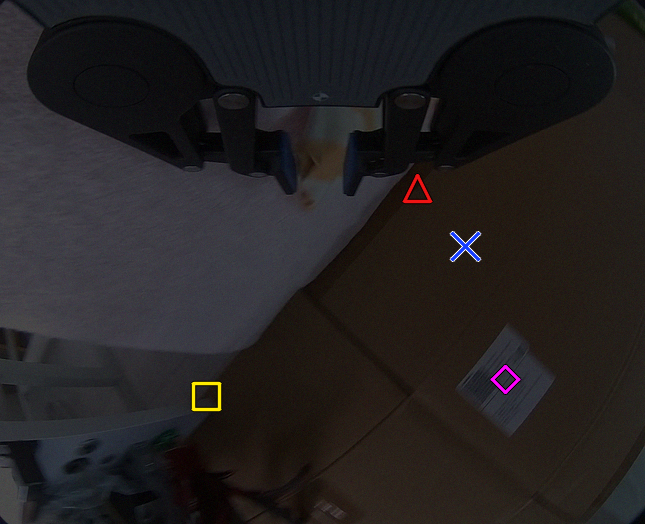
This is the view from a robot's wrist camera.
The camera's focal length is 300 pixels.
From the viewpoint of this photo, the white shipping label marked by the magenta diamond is 24.6 cm away.
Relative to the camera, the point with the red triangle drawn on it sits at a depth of 33.1 cm.
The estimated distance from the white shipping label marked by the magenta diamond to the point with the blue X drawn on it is 14.8 cm.
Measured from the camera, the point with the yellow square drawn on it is 33.3 cm away.
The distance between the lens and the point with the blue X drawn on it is 29.5 cm.
